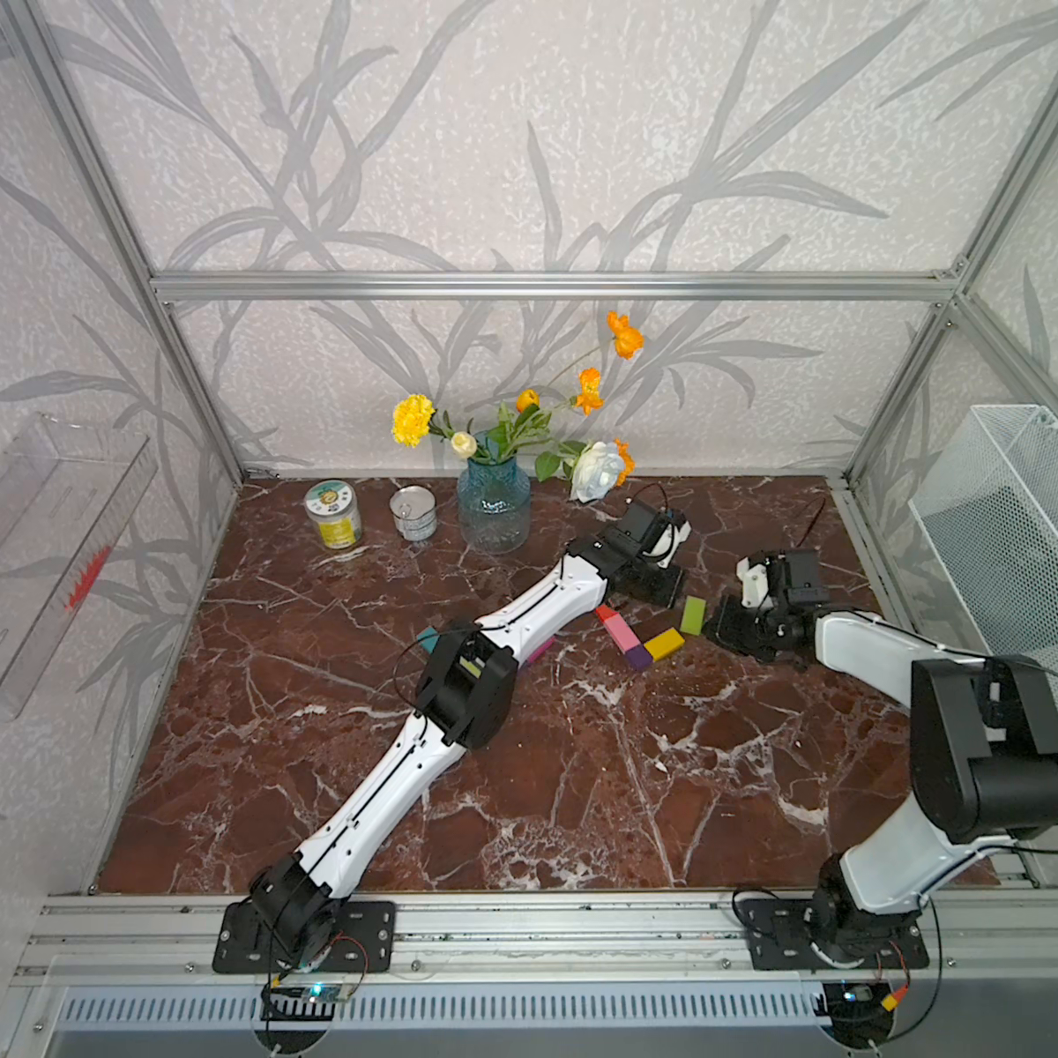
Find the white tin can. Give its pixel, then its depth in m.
(414, 509), 1.105 m
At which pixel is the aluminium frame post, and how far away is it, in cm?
(193, 377), 106.8 cm
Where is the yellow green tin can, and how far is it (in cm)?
(334, 506), 107.0 cm
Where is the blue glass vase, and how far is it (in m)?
(495, 499), 1.049 m
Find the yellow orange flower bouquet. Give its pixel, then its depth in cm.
(593, 472), 85.3 cm
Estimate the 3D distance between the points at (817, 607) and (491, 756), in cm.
46.6
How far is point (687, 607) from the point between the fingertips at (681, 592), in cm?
2.6
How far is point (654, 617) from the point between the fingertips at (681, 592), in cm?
6.0
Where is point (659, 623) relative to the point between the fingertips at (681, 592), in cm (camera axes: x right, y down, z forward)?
-3.8, 5.0, -0.7
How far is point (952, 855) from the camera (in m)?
0.530
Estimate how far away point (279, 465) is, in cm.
126.3
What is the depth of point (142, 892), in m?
0.778
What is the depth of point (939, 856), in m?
0.532
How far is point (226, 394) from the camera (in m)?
1.124
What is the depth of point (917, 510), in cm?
90.9
